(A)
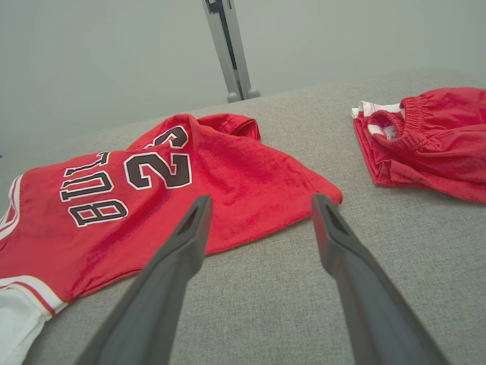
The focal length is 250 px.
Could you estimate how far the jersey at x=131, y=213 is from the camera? 27.6cm
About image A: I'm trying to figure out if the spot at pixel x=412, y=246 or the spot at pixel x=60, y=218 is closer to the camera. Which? The spot at pixel x=412, y=246
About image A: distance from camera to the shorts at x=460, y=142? 20.8cm
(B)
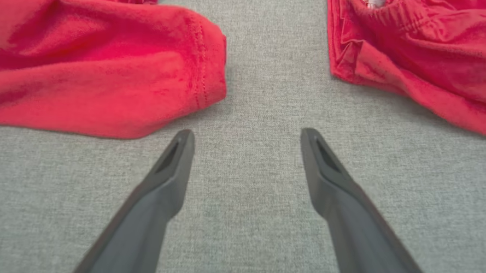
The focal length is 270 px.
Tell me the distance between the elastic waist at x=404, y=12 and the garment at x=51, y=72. 20.8cm
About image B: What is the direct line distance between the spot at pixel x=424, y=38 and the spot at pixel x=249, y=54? 10.6cm
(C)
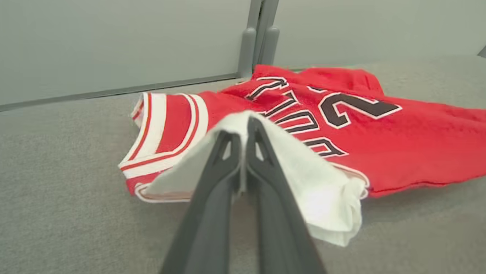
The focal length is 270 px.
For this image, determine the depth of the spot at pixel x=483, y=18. 87.0cm
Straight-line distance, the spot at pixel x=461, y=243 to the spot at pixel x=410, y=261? 7.4cm
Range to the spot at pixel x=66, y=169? 27.4cm
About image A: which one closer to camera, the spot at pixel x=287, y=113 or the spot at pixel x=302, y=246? The spot at pixel x=302, y=246
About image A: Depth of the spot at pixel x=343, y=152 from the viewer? 29.7cm
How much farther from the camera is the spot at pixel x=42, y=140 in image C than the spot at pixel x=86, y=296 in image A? 5.2cm
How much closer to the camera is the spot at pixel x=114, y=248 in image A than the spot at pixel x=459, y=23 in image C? 60.0cm
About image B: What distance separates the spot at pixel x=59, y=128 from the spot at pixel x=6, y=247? 7.0cm
